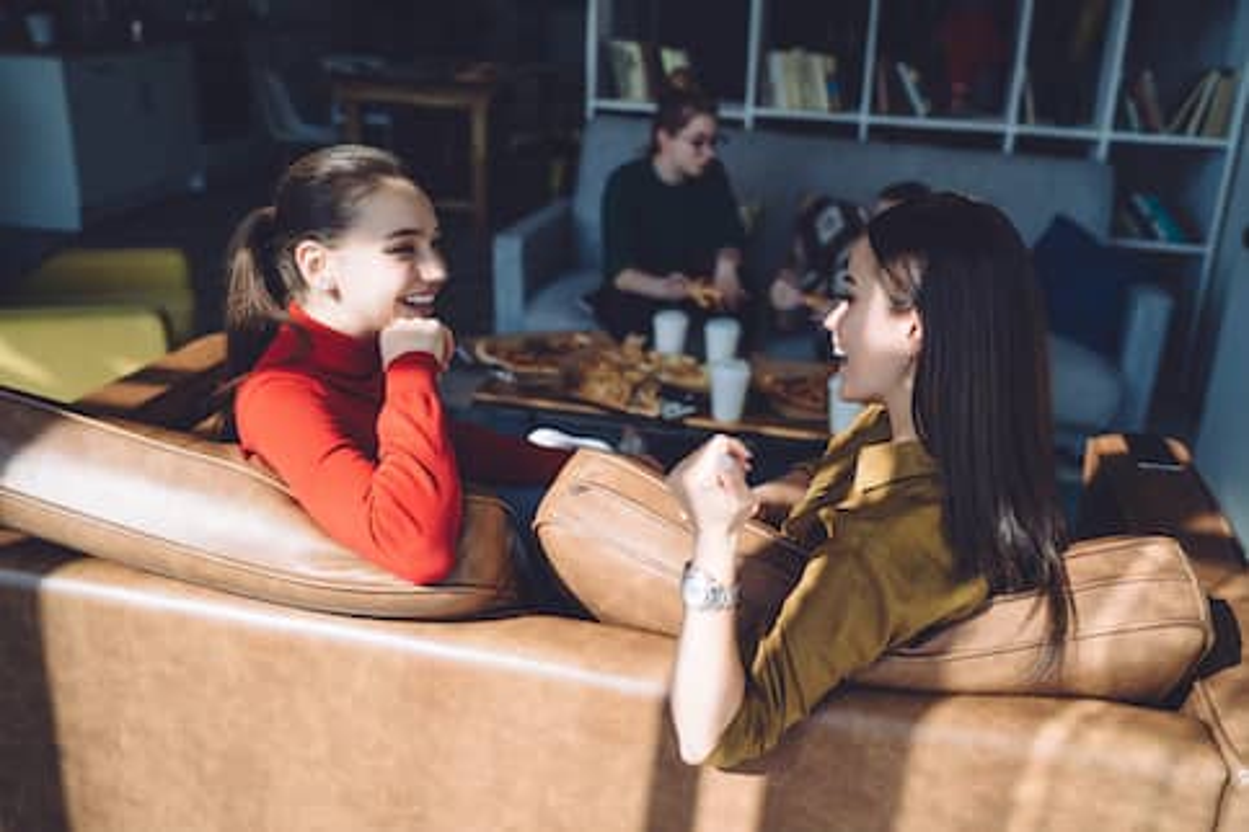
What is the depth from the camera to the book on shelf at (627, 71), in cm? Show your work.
Opposite edges: (623, 39), (636, 103)
Real size parallel to the image plane ≈ 24.1 cm
Size in pixels = √((636 - 623)² + (103 - 39)²) = 65 px
Focal length ≈ 1190 px
Distance from the camera = focal length · real size / size in pixels = 1190 · 24.1 / 65 = 441.2 cm
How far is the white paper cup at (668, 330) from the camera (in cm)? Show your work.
Opposite edges: (671, 309), (671, 356)
Real size parallel to the image plane ≈ 11.4 cm
Size in pixels = 356 - 309 = 47 px
Distance from the camera = focal length · real size / size in pixels = 1190 · 11.4 / 47 = 288.6 cm
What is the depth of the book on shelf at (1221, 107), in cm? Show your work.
Opposite edges: (1232, 69), (1212, 137)
Real size parallel to the image plane ≈ 23.3 cm
Size in pixels = √((1232 - 1212)² + (137 - 69)²) = 71 px
Distance from the camera = focal length · real size / size in pixels = 1190 · 23.3 / 71 = 390.5 cm
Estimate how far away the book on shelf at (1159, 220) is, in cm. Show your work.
Opposite edges: (1139, 191), (1175, 243)
Real size parallel to the image plane ≈ 21.3 cm
Size in pixels = √((1175 - 1139)² + (243 - 191)²) = 63 px
Distance from the camera = focal length · real size / size in pixels = 1190 · 21.3 / 63 = 402.3 cm
